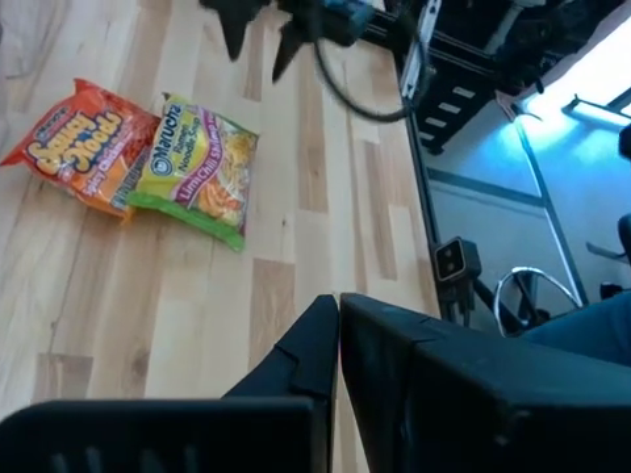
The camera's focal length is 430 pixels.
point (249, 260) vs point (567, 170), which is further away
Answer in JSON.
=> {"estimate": "point (567, 170)"}
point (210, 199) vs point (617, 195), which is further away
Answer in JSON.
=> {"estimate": "point (617, 195)"}
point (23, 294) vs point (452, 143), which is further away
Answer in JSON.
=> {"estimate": "point (452, 143)"}
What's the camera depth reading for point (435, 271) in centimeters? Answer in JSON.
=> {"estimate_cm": 52.7}
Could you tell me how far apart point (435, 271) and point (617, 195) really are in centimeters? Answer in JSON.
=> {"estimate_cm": 295.6}
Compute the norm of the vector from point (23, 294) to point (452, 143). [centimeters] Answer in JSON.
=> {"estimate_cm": 233.0}
